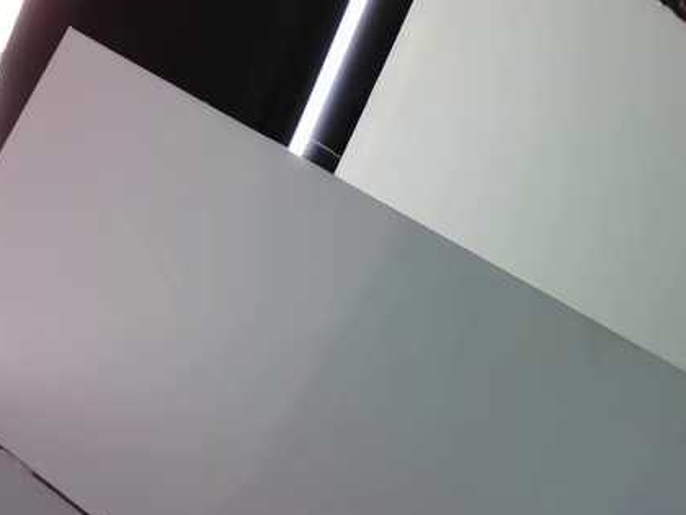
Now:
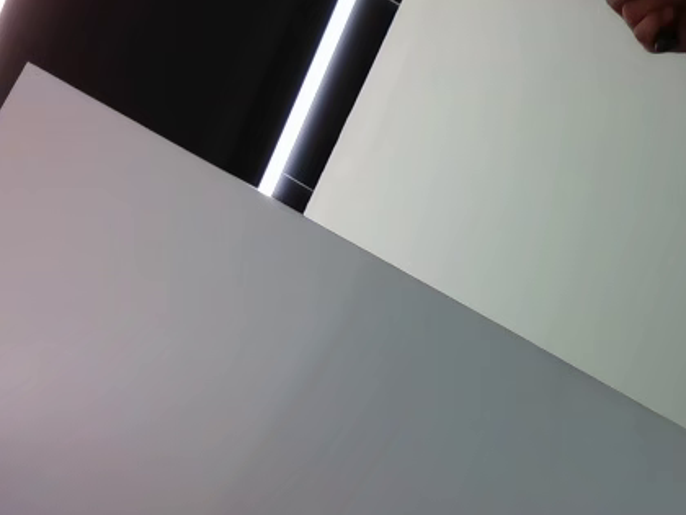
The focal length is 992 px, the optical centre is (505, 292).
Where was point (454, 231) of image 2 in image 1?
[481, 195]
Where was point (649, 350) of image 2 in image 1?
[674, 316]
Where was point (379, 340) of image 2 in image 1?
[410, 301]
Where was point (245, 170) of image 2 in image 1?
[274, 134]
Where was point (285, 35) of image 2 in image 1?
out of view
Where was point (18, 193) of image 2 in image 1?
[57, 154]
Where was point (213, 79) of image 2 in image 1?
[241, 42]
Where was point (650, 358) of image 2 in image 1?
[676, 324]
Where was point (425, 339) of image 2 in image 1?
[455, 300]
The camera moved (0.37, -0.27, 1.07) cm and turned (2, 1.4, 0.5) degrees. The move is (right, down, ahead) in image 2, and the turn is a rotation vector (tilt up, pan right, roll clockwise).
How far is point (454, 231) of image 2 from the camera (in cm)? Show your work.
In image 1: (481, 195)
Lens distortion: small
Without the rotation = (481, 195) rotated by (-2, -1.4, -0.5) degrees = (456, 230)
Disparity in x = 456 - 454 = 2 px, too small to triangulate
Estimated depth: about 197.2 cm
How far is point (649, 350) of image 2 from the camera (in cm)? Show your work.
In image 1: (674, 316)
Lens distortion: small
Without the rotation = (674, 316) rotated by (-2, -1.4, -0.5) degrees = (650, 349)
Disparity in x = 650 - 649 = 1 px, too small to triangulate
Estimated depth: about 176.3 cm
